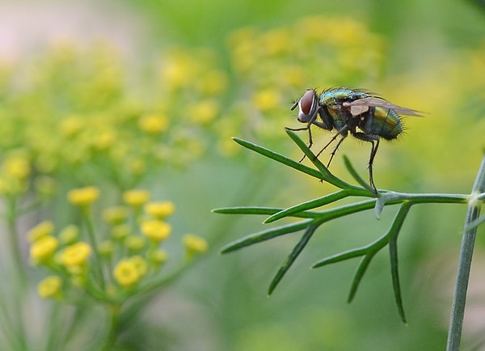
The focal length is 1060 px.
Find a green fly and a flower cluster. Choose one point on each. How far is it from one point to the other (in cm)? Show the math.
Green fly: at (351, 118), depth ~ 8.2 cm
Flower cluster: at (108, 248), depth ~ 9.4 cm
Difference across the image ~ 2.3 cm
Depth difference = 9.4 - 8.2 = 1.2 cm
Straight-line distance = sqrt(difference across the image**2 + depth difference**2) = sqrt(2.3**2 + 1.2**2) = 2.6 cm
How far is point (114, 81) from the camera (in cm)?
12.0
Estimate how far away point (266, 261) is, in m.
0.123
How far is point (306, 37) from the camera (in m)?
0.115
